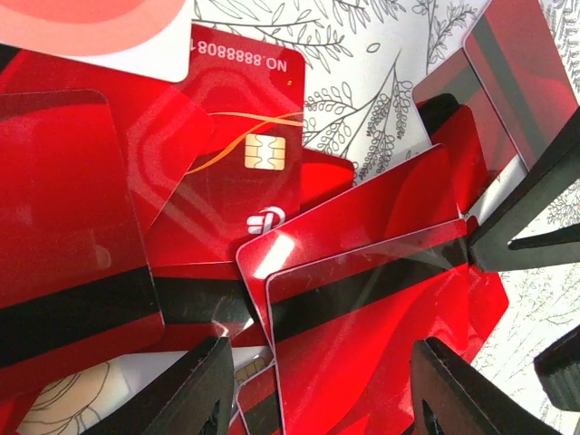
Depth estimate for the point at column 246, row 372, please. About 10.3 centimeters.
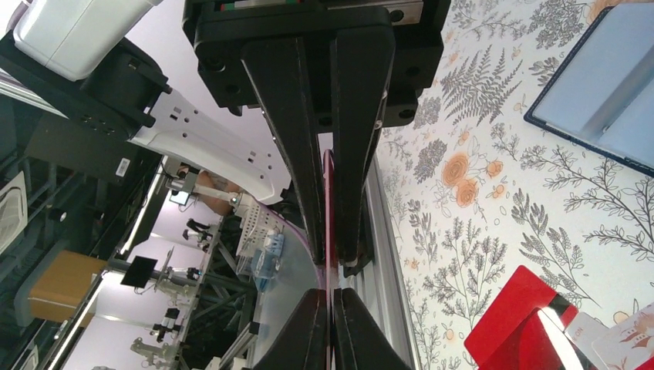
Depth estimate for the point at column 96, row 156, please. About 90.4 centimeters.
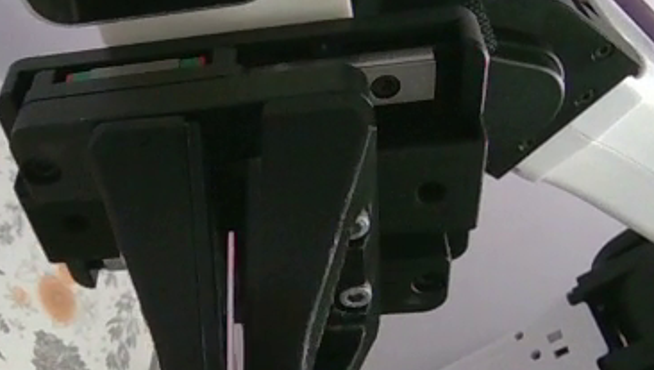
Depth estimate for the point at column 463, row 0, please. About 22.3 centimeters.
